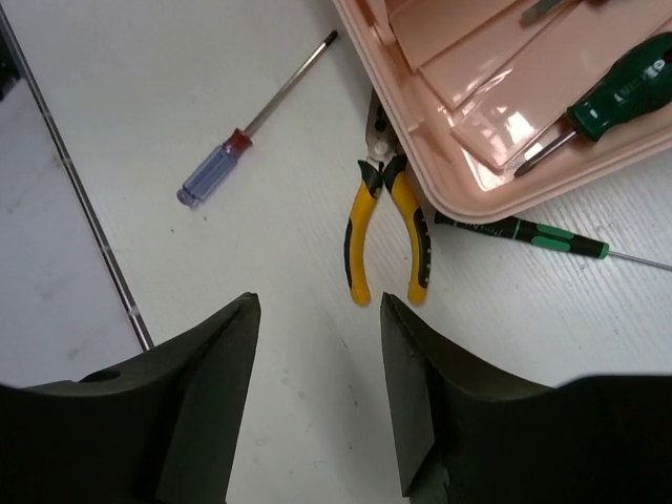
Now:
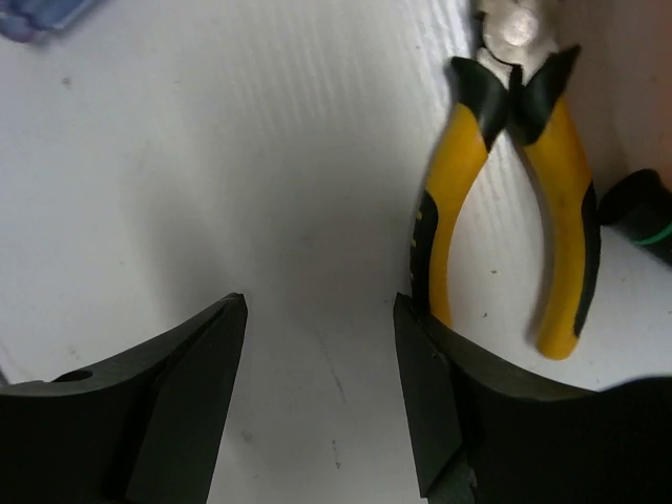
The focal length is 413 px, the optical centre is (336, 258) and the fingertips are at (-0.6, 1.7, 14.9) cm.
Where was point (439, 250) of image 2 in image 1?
[355, 243]
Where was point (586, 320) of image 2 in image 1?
[429, 278]
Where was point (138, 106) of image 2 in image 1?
[234, 221]
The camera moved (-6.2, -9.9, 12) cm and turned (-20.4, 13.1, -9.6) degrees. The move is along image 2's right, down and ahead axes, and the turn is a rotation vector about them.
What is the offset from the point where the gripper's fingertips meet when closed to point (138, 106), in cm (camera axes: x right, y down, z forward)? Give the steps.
Match in image 1: (234, 221)
Lens distortion: small
Corrected for the turn = (234, 221) rotated by (20.4, -13.1, 9.6) degrees = (129, 19)
Disparity in y = 19 − 106 = -87 px
Pixels from centre = 19 − 258 = -239 px
Depth = (focal length × move down − pixels from centre × move ahead) ÷ disparity = (413 × (-9.9) − (-239) × 12) ÷ (-87) = (-4088.7 − (-2868)) ÷ (-87) = -1220.7 ÷ (-87) = 14.0 cm
Right of the camera = (x − centre x) × depth ÷ focal length = (138 − 336) × 14.0 ÷ 413 = -6.7 cm
Down from the camera = (y − centre y) × depth ÷ focal length = (106 − 258) × 14.0 ÷ 413 = -5.2 cm
From the fingertips = (right, down, depth) − fingertips = (-6.7, -5.2, 14.0) − (-0.6, 1.7, 14.9) = (-6.1, -6.9, -0.9) cm
Is that point where the fingertips would close? no
